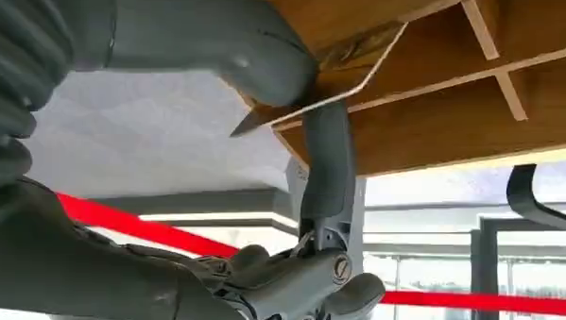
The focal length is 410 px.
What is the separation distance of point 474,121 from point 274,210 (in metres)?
3.502

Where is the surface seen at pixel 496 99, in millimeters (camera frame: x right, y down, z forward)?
(77, -22, 142)

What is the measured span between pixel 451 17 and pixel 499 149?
4.9 centimetres

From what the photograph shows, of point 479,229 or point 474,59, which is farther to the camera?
point 479,229

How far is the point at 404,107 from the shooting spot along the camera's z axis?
0.171 metres

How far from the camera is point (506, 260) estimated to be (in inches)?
115.51

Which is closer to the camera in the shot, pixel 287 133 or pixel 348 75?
pixel 348 75

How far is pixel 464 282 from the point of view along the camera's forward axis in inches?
123.41

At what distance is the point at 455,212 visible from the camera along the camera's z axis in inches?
121.78

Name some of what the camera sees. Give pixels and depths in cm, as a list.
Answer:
- thin glossy card (338, 79): 12.0 cm

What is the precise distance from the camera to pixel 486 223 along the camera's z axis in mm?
3011

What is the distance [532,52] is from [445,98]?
0.046 meters

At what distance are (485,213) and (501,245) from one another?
0.274 m

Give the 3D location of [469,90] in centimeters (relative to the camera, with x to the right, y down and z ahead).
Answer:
(7.1, -2.7, 15.1)

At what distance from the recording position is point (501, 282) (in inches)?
114.91

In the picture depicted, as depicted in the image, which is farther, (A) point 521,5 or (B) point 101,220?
(B) point 101,220

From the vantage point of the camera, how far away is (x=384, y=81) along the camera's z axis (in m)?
0.148

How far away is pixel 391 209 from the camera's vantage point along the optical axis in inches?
132.07
